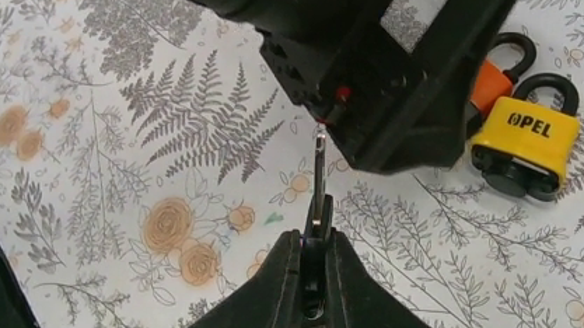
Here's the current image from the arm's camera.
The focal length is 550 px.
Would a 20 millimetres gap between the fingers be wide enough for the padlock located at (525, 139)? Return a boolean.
false
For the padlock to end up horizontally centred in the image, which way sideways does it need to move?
left
